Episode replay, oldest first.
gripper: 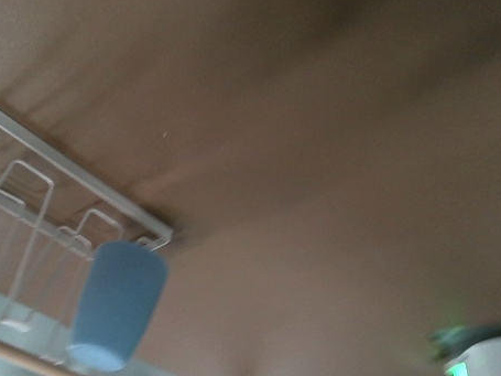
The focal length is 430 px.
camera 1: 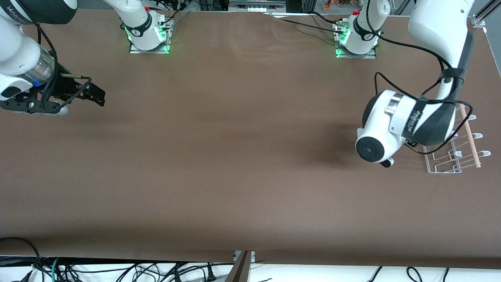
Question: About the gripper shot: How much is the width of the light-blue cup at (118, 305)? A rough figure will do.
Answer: 7 cm

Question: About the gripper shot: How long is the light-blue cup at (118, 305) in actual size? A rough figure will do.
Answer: 12 cm

